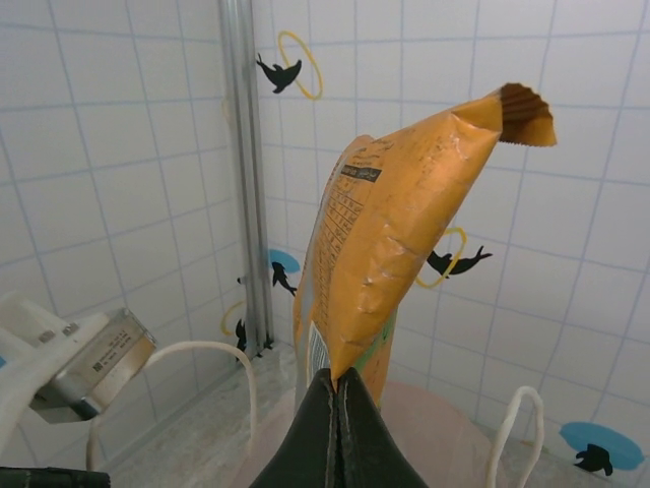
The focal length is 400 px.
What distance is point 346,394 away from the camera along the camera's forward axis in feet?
0.253

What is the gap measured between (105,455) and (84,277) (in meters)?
0.278

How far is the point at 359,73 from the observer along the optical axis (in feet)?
1.731

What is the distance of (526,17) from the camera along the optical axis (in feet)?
1.346

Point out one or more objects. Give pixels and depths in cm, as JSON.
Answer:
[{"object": "crinkled orange foil packet", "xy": [391, 224], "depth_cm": 8.0}]

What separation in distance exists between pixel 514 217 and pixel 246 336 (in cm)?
53.7

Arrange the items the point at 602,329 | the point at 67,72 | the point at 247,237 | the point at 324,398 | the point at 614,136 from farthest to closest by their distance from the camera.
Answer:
the point at 247,237 → the point at 602,329 → the point at 67,72 → the point at 614,136 → the point at 324,398

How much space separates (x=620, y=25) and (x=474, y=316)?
36.3cm

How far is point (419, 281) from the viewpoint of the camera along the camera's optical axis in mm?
583

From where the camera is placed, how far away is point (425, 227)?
0.077 meters

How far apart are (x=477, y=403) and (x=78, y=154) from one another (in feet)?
2.080

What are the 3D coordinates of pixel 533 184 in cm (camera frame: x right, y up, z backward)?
(23.8, 7.0, -45.8)

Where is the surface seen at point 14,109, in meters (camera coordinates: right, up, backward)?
(-0.318, 0.137, -0.397)

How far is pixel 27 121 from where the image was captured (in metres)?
0.408

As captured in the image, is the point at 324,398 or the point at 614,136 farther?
the point at 614,136

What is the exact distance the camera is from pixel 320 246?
0.382ft

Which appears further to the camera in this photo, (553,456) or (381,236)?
(553,456)

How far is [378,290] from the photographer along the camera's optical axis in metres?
0.082
